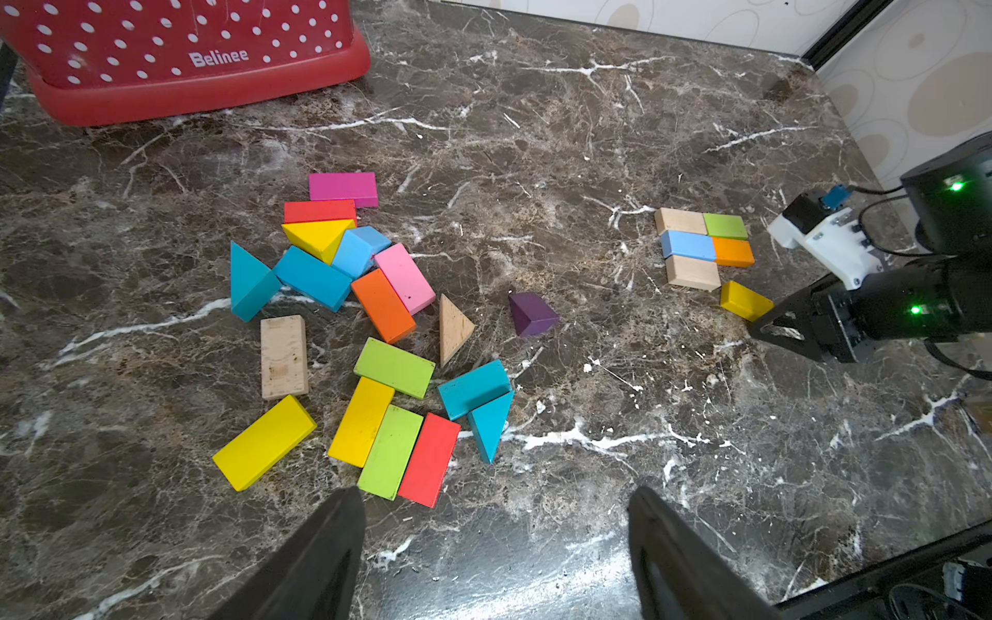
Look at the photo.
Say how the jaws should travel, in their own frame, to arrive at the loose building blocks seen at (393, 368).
left 8.1 centimeters, down 8.3 centimeters, forward 17.5 centimeters

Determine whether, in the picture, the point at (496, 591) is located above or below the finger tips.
below

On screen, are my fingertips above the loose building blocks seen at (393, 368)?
no

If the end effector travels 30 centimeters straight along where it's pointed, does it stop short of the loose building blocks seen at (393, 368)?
no

